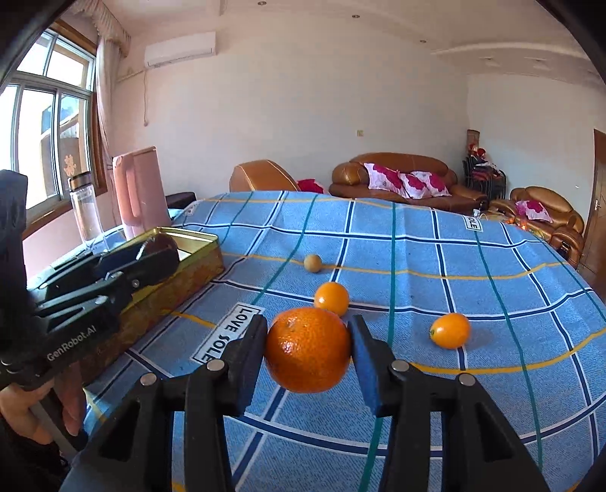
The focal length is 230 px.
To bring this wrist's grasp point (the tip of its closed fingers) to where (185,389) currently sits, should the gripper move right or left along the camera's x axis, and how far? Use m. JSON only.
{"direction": "left", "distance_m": 0.043}

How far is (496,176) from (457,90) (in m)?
1.735

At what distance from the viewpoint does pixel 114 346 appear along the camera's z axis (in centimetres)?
17.4

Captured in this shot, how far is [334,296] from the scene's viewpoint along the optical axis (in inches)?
9.02

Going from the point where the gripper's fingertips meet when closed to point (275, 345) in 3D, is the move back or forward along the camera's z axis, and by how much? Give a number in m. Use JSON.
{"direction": "back", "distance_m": 0.030}

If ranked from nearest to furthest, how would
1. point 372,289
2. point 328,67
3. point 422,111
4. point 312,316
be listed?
1. point 312,316
2. point 372,289
3. point 328,67
4. point 422,111

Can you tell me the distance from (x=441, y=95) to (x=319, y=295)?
4248 mm

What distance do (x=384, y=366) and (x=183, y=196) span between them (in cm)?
234.7

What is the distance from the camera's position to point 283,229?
0.420 metres

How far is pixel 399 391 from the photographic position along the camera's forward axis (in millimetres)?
63

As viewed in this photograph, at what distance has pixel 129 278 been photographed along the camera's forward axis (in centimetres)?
10.8

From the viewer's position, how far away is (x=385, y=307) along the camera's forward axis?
0.247 meters

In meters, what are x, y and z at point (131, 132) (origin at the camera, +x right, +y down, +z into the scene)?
(-1.896, -1.392, 1.701)

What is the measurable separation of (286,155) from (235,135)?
632mm

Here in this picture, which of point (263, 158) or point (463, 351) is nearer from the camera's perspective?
point (463, 351)

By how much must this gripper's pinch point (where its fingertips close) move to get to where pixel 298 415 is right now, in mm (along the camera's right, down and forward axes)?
(-6, 77, 14)

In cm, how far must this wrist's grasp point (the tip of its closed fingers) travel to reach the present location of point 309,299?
14.2

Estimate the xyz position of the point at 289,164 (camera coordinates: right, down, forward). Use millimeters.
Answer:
(-181, -1108, 2518)

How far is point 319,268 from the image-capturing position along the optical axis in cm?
32.0

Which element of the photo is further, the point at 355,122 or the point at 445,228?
the point at 355,122

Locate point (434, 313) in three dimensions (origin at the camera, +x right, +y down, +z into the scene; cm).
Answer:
(14.4, 6.0, 22.8)

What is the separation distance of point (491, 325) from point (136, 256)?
1.131ft

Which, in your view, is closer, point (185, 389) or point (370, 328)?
point (185, 389)

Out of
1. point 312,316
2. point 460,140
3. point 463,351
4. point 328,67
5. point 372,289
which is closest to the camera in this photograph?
point 312,316

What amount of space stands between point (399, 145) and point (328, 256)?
3200mm

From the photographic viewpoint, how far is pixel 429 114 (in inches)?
106.00

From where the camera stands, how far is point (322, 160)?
2609 millimetres
